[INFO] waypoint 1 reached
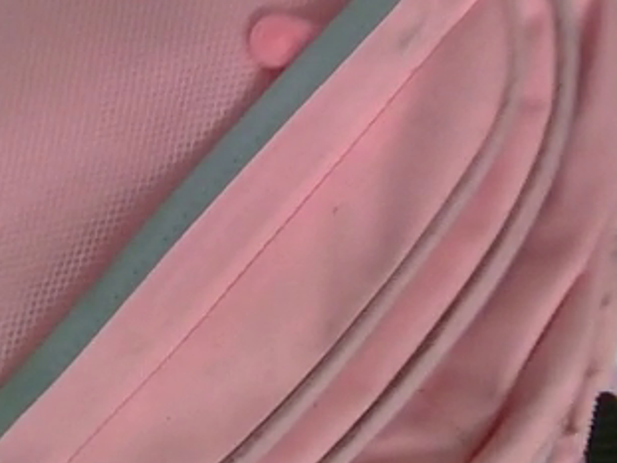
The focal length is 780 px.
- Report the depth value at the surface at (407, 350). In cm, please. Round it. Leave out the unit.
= 23
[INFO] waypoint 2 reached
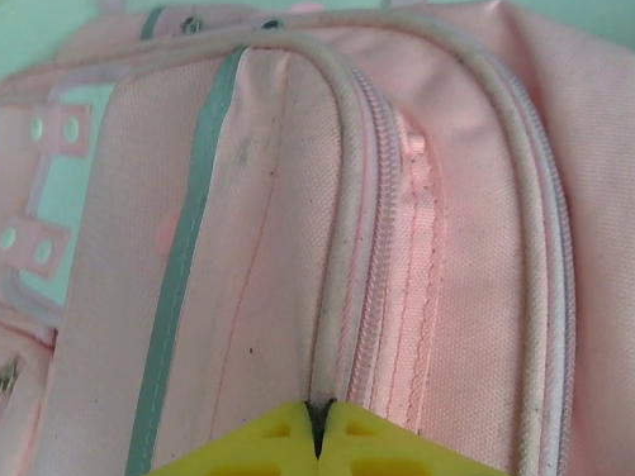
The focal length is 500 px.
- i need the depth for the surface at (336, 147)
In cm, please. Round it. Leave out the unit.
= 11
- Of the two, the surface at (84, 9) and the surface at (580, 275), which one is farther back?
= surface at (84, 9)
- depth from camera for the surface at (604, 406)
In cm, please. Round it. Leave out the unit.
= 11
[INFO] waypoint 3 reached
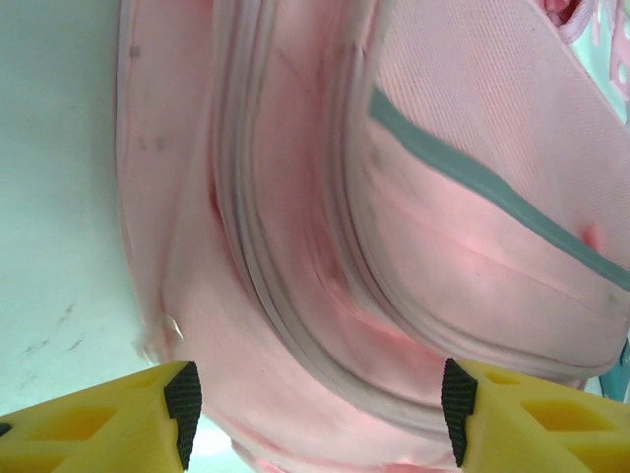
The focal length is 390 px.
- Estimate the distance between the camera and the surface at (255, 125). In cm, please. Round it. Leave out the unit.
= 19
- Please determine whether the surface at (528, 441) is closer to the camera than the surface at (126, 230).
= Yes.
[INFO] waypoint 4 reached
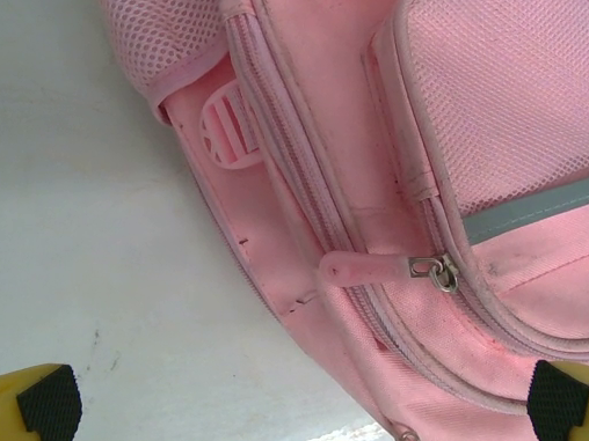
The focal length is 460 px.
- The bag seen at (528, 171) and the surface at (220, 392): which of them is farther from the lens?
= surface at (220, 392)
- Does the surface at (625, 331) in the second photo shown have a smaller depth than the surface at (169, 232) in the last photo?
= Yes.
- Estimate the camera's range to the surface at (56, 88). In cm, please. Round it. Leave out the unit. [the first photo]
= 20
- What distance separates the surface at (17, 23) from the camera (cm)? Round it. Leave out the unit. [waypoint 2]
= 40
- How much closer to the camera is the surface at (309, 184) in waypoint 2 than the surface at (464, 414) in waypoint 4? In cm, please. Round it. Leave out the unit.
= 7
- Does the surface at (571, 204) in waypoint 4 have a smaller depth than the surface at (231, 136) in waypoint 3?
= Yes.
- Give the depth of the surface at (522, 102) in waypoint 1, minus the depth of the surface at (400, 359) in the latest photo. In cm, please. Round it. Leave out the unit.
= 5
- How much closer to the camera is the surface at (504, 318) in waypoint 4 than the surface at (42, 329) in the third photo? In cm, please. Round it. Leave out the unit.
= 3
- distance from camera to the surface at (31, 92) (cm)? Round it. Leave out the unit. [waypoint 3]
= 17
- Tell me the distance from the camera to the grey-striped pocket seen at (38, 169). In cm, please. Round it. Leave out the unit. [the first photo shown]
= 20
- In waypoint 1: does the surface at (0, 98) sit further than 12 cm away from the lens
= Yes.
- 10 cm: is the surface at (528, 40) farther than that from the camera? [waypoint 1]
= Yes.
